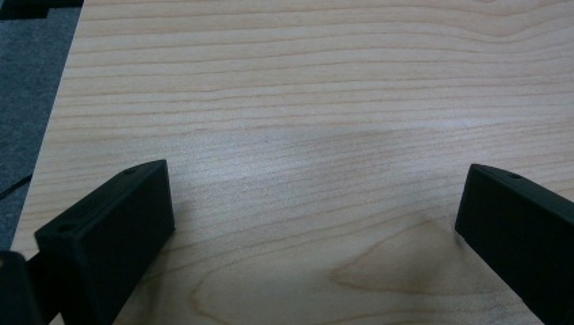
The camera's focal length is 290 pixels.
Input: What is the depth value of the spot at pixel 471,122?
Output: 11.8 cm.
Input: Depth ordering question: the spot at pixel 293,267 in front of the spot at pixel 121,100 relative to the camera?
Output: Yep.
Input: What's the depth of the spot at pixel 260,68 in this frame?
Output: 12.7 cm.
